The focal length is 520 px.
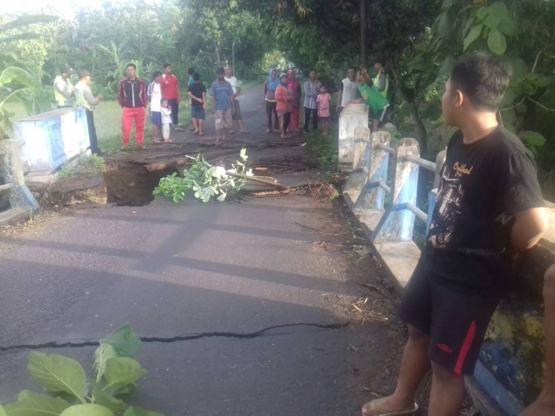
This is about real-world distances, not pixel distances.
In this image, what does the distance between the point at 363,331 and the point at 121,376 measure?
71.4 inches

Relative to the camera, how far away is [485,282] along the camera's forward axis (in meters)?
2.25

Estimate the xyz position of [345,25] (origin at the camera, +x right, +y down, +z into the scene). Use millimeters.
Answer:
(1611, -4321, 12305)

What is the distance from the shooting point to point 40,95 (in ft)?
31.9

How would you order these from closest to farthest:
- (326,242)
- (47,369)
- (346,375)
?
(47,369) < (346,375) < (326,242)

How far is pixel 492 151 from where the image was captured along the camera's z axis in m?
2.16

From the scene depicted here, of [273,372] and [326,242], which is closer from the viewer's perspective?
[273,372]

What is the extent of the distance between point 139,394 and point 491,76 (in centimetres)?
264

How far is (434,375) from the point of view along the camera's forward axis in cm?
239

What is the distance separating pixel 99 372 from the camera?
123 inches

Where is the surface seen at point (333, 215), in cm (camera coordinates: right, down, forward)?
(75, 11, 699)

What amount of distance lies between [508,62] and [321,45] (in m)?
9.60

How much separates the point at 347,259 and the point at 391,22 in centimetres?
818

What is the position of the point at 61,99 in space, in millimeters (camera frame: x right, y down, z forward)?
(-4542, -2274, 10922)

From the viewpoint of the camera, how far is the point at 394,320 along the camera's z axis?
408cm

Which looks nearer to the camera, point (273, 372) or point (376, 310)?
point (273, 372)

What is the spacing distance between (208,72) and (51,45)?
9635mm

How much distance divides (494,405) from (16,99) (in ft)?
30.9

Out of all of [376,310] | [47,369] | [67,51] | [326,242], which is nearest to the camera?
[47,369]

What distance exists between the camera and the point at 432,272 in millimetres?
2432

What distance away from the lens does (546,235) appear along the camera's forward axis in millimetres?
2379

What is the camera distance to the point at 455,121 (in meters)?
2.35

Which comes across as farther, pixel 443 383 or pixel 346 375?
pixel 346 375
